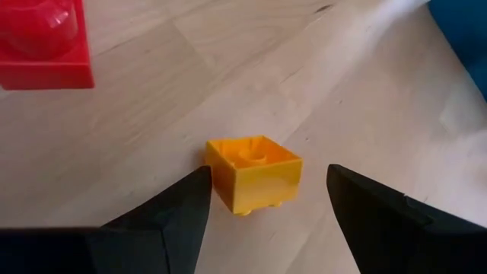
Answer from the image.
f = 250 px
Moving from the red two-stud block at (44, 52) to the small orange block at (256, 167), does the horizontal pixel coordinate increase?
Yes.
After mirroring the image left-to-right, on which side of the gripper, right or left, would the red two-stud block at (44, 52) sit?
Right.
